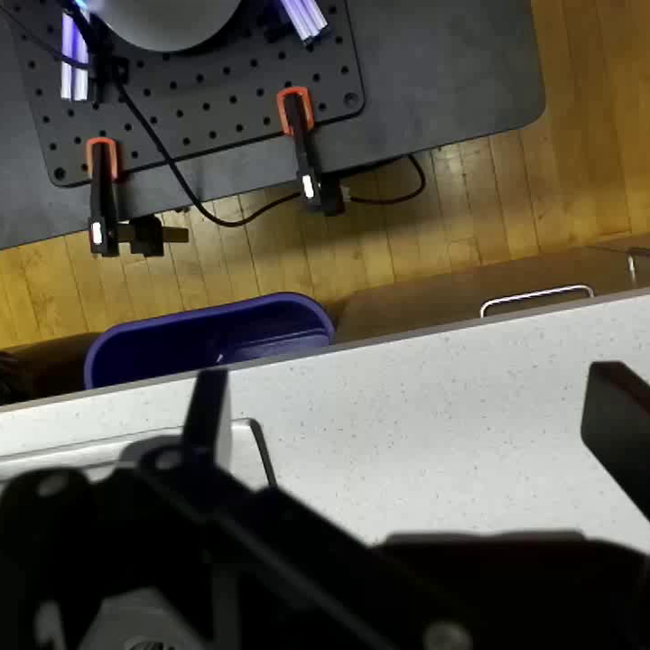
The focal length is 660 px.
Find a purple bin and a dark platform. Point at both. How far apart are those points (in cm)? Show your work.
Purple bin: pixel (161, 351), depth ~ 109.3 cm
Dark platform: pixel (467, 98), depth ~ 56.8 cm
Offset across the image ~ 43.7 cm
Depth offset = 109.3 - 56.8 = 52.5 cm
Distance = sqrt(offset across the image**2 + depth offset**2) = sqrt(43.7**2 + 52.5**2) = 68.3 cm
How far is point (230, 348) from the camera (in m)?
1.16
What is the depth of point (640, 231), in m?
1.30
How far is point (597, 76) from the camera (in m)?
1.27
